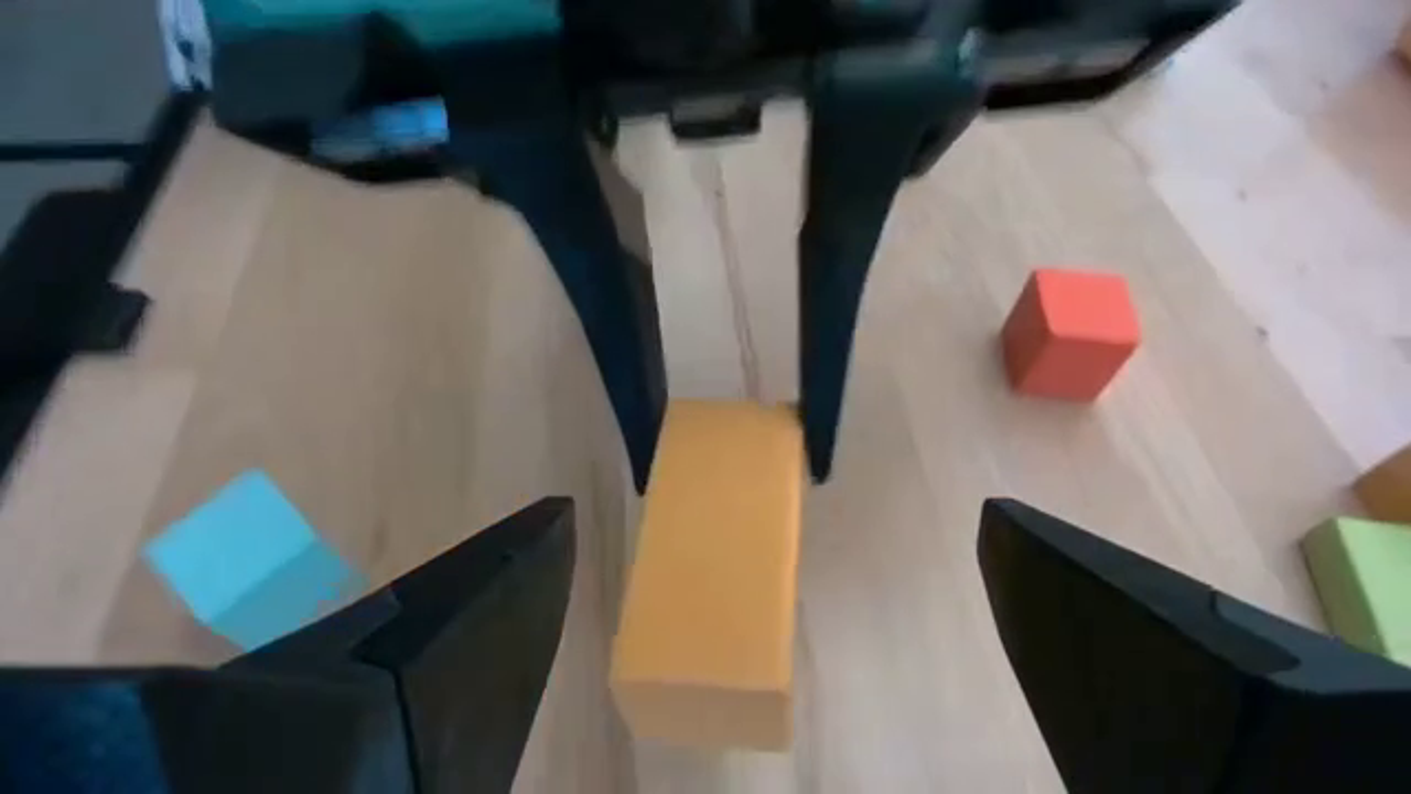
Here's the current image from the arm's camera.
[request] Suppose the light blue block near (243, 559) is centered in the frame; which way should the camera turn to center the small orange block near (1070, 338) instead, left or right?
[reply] Right
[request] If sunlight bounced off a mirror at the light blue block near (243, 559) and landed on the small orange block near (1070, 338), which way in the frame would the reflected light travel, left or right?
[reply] Right
